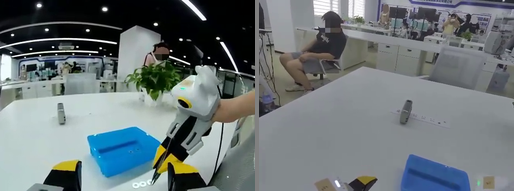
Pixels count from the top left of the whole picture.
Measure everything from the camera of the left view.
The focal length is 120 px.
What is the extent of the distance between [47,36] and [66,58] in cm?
141.6

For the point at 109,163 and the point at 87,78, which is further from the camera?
the point at 87,78

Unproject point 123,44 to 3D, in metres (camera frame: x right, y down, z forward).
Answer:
(-0.120, -1.672, 3.549)

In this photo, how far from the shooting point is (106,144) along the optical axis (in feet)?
1.049

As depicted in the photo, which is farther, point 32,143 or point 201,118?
point 32,143

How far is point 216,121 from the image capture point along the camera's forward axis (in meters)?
0.164

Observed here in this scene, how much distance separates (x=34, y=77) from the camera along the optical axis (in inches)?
152.77

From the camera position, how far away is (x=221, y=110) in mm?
160

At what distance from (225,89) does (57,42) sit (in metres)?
7.713

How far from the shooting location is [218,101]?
0.159 m

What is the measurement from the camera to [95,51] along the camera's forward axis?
4.940 meters

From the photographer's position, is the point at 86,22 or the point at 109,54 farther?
the point at 109,54

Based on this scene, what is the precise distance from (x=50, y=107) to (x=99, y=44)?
4.932 metres

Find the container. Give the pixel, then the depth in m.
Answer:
(122, 150), 0.315 m

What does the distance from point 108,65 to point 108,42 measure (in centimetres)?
109.2

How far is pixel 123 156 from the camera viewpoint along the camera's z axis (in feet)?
0.962

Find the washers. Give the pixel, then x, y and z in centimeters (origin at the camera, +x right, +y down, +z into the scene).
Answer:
(139, 185), at (2.6, 19.2, 19.6)

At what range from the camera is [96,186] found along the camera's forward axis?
0.594 feet

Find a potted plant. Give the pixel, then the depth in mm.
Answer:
(155, 79), 697 mm

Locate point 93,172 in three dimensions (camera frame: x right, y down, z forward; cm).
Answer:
(-8.0, 17.9, 22.2)

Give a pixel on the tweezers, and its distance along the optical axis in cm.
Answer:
(155, 176), 19.1 cm
